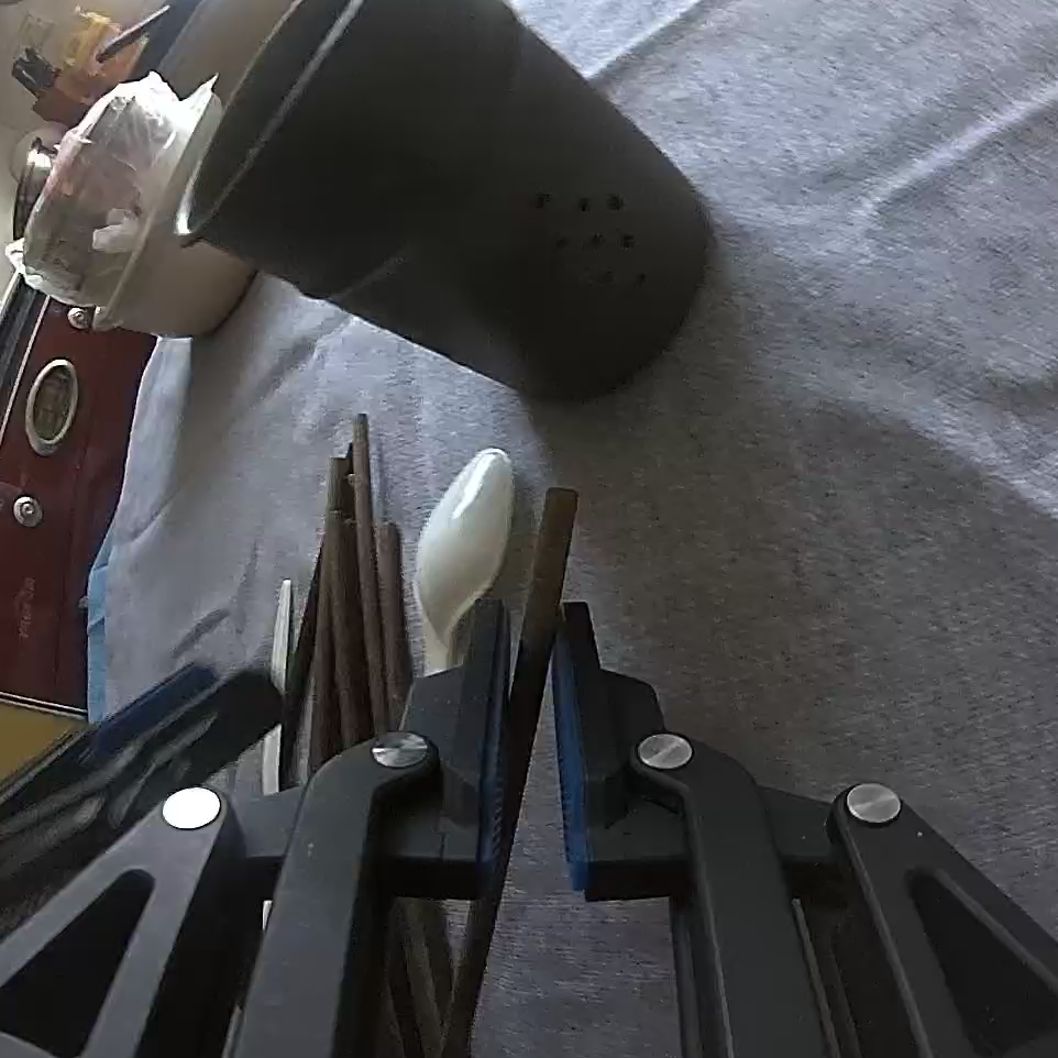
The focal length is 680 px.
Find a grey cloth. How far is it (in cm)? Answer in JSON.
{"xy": [995, 487], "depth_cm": 9.4}
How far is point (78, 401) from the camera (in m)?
0.585
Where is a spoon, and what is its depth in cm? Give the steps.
Pixel: (464, 537)
Edge pixels: (423, 636), (502, 451)
Size in the image = √((502 - 423)² + (636 - 451)²) = 201 px
Real size ≈ 5.3 cm
Distance from the camera = focal length · real size / size in the image = 680 · 5.3 / 201 = 17.9 cm
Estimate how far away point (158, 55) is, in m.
0.852
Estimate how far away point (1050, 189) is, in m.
0.096
